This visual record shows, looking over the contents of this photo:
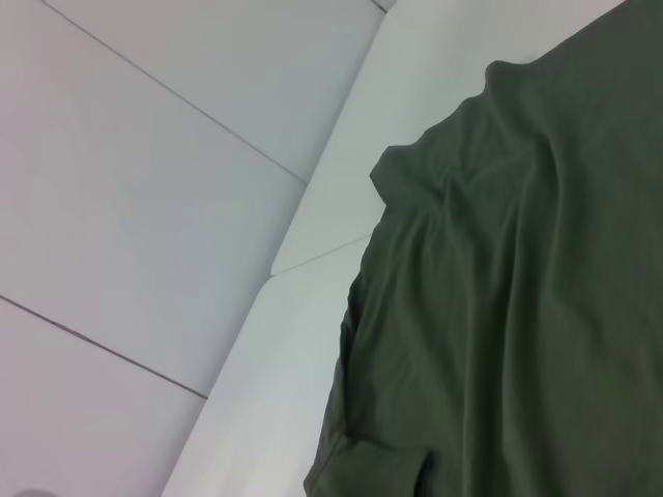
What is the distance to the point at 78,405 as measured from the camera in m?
0.83

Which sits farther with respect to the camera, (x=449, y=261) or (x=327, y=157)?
(x=327, y=157)

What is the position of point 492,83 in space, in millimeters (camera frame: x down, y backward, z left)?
(-159, -596, -147)

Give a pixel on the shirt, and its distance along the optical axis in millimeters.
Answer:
(518, 291), 425 millimeters

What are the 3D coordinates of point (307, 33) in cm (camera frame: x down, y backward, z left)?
(-38.7, -112.1, 5.3)

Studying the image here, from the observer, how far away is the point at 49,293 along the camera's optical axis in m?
0.84

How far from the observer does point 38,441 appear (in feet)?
2.63

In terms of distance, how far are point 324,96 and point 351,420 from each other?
73.6 centimetres

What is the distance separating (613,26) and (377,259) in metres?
0.29

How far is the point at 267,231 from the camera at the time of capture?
3.370ft

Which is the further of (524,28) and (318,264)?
(318,264)

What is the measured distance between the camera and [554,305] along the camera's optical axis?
1.303 ft

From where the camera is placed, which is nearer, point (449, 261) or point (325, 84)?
point (449, 261)

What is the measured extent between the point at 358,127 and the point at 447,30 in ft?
0.64

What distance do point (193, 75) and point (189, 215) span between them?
22.9 centimetres

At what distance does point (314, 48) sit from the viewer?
3.695 ft

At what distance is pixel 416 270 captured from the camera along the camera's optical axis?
0.56 metres

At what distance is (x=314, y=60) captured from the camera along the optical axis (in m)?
1.12
